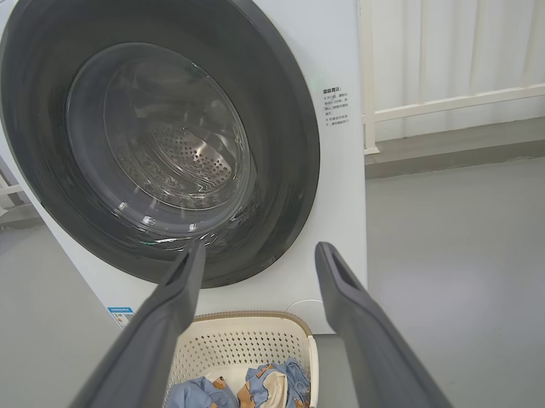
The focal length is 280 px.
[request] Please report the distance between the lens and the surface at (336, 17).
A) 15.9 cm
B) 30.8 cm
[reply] B) 30.8 cm
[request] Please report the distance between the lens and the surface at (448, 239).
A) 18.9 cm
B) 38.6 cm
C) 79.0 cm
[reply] C) 79.0 cm
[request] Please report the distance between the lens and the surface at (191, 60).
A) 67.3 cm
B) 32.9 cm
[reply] B) 32.9 cm
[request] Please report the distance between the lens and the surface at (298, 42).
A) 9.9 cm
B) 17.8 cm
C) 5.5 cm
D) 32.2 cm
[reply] D) 32.2 cm
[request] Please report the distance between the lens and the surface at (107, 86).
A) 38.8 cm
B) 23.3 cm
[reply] A) 38.8 cm
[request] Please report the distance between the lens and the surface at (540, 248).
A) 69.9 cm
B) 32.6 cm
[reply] A) 69.9 cm
